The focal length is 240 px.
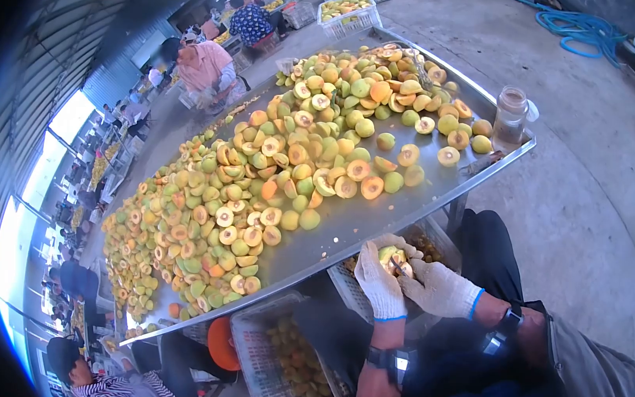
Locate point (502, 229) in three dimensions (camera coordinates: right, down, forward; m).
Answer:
(0.379, 0.065, 0.391)

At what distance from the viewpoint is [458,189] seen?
500mm

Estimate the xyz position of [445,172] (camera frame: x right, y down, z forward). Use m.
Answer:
(0.347, -0.072, 0.591)

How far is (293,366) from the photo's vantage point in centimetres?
87.2

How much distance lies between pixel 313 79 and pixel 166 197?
677 mm

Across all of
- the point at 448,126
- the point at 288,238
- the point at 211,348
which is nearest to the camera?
the point at 448,126

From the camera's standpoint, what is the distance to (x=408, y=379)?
28.4 cm

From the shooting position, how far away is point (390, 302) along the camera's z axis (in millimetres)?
336

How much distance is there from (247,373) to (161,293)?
1.956 ft

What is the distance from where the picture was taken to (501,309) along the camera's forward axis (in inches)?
10.03

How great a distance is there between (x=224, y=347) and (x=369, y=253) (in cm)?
97.4

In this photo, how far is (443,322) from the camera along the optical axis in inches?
17.54

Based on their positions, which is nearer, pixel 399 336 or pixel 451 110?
pixel 399 336

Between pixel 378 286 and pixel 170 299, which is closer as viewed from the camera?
pixel 378 286

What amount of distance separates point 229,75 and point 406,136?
4.239 feet

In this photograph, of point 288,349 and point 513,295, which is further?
point 288,349

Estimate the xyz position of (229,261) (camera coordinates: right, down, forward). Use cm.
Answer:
(-28.2, 19.5, 71.1)

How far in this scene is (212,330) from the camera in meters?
0.964

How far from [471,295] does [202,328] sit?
52.07 inches

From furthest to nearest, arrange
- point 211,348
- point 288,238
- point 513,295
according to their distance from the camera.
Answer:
point 211,348
point 288,238
point 513,295

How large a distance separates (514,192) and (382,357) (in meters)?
0.991

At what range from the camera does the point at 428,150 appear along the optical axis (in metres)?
0.648

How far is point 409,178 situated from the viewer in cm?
60.8
